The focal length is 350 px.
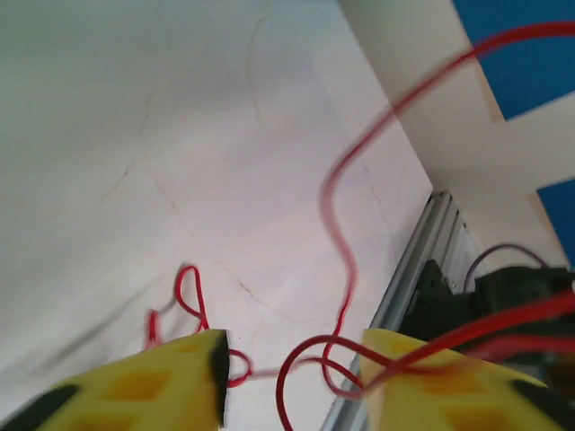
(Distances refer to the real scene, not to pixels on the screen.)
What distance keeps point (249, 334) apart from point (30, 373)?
0.122 meters

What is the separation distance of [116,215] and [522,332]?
1.111 feet

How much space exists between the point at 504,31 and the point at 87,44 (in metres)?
0.546

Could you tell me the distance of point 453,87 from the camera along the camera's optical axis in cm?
56.7

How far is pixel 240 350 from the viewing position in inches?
9.00

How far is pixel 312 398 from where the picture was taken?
26.1 cm

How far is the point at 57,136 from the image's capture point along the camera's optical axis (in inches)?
7.35

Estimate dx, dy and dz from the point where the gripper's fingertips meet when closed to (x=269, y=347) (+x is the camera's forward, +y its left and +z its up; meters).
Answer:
(0.153, 0.014, -0.058)

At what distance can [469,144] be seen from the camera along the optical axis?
59.3 cm

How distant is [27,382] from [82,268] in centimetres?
5.2

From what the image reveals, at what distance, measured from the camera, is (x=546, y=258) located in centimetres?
61.3

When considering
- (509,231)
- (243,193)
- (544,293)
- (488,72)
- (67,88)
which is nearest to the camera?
(67,88)

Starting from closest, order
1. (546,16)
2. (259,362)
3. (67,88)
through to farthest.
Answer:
(67,88) → (259,362) → (546,16)

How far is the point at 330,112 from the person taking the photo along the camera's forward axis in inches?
16.10

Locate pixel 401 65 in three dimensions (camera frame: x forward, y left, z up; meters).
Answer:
(0.590, -0.190, 0.251)

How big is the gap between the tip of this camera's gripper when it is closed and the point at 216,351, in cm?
2.2

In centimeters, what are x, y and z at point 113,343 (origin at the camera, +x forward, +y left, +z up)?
(17.7, 8.8, -6.5)

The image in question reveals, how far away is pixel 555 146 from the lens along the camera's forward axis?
53.5 cm

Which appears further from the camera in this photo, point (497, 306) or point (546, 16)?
point (546, 16)

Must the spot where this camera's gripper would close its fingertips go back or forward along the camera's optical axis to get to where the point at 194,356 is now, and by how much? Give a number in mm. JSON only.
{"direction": "back", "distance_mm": 18}

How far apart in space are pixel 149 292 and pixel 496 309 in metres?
0.310

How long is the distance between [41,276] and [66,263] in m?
0.012

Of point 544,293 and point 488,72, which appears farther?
point 488,72

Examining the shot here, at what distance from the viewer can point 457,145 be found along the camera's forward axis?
0.603m

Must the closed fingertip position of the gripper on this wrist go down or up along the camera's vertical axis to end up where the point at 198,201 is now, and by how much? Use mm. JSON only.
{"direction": "up", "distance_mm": 44}

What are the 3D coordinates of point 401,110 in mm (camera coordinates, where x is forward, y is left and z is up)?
(623, -200, 184)

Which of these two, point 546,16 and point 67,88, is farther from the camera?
point 546,16
